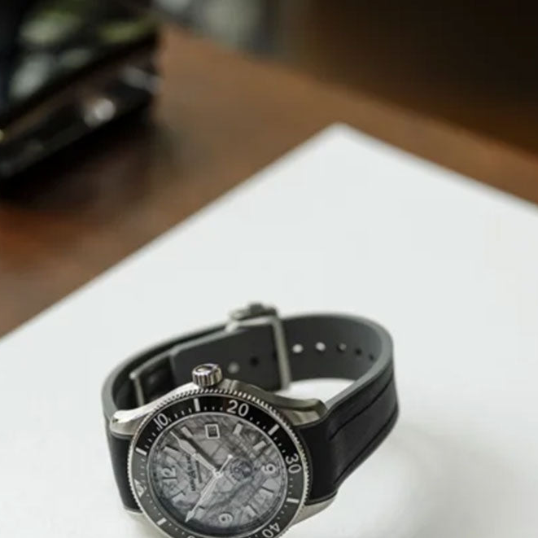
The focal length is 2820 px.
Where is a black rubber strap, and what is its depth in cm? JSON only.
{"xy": [264, 370], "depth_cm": 68.8}
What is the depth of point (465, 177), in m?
0.794
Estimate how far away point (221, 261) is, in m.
0.748
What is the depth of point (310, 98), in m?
0.832
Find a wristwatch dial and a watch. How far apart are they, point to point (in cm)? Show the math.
Wristwatch dial: at (218, 471), depth ≈ 63.4 cm
Watch: at (243, 423), depth ≈ 62.7 cm
Difference in the image plane ≈ 1.2 cm
Depth difference = 63.4 - 62.7 = 0.7 cm
Straight-line distance = √(difference in the image plane² + depth difference²) = √(1.2² + 0.7²) = 1.4 cm
